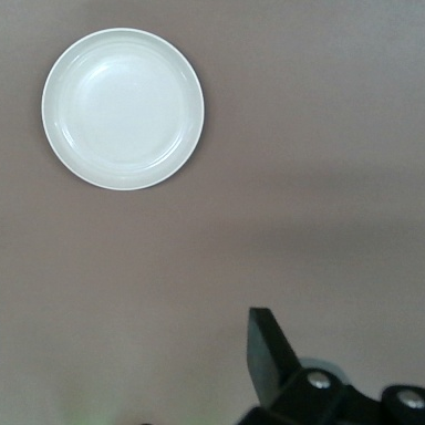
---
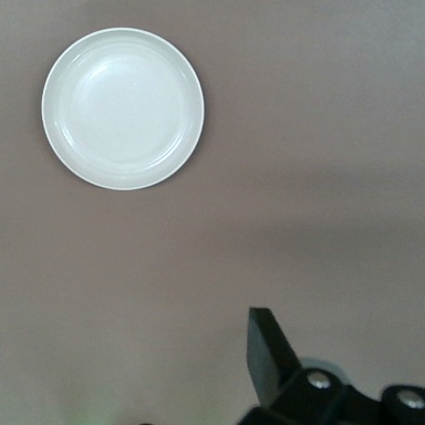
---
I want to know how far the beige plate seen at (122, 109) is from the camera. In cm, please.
54.4 cm
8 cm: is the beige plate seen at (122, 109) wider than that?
yes
